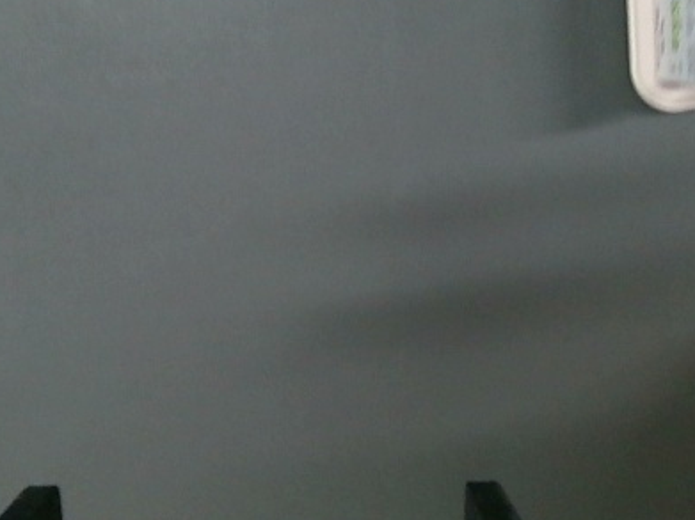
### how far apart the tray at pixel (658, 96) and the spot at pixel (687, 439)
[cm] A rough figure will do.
29

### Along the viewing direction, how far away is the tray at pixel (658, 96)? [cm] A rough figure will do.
51

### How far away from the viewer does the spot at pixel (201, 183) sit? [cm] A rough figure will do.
50

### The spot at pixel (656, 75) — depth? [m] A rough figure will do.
0.50

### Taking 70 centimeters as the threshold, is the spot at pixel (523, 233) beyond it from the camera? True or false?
false

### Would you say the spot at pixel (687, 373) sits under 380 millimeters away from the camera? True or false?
false

